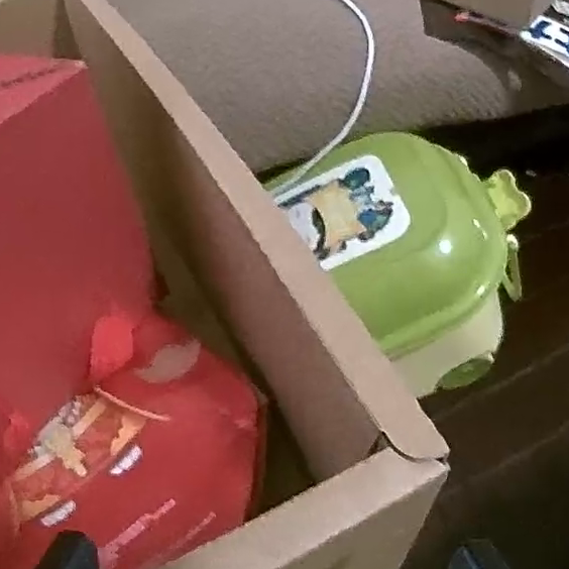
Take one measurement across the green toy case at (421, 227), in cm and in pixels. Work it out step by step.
Physical size ≈ 20.8 cm
Edge pixels: (357, 138), (502, 339)
Apparent size = √((502 − 357)² + (339 − 138)²) = 248 px
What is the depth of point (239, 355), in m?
0.256
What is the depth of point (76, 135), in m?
0.185
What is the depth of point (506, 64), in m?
0.503
